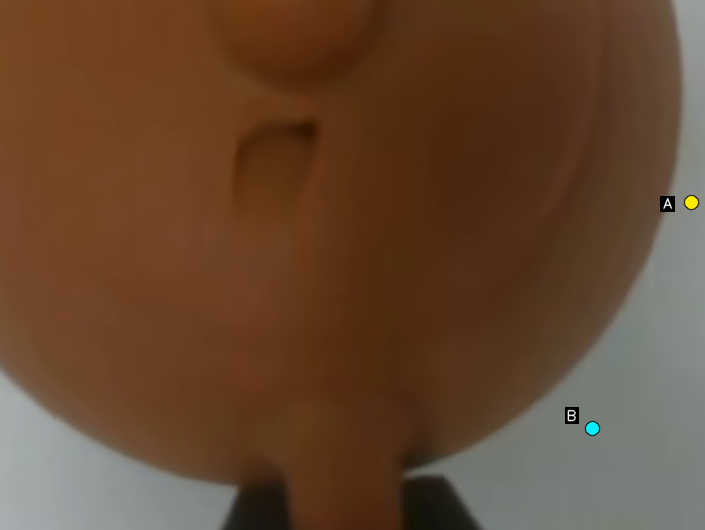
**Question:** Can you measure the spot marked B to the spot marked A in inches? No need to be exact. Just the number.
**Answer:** 2

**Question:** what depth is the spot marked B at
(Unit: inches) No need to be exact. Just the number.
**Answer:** 10

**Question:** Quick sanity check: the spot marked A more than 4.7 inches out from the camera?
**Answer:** Yes.

